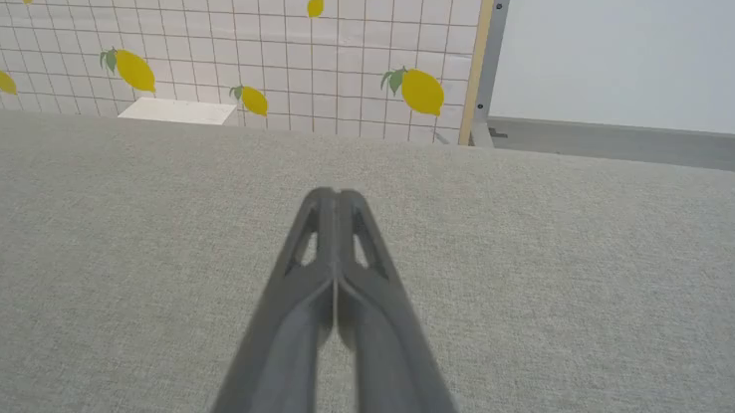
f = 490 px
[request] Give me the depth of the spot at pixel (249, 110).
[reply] 99.0 centimeters.
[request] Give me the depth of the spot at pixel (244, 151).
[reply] 41.2 centimeters.
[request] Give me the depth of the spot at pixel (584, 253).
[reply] 32.5 centimeters.
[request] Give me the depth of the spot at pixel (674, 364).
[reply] 26.2 centimeters.
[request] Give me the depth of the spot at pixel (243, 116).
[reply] 98.8 centimeters.
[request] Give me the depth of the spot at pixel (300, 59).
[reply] 91.1 centimeters.
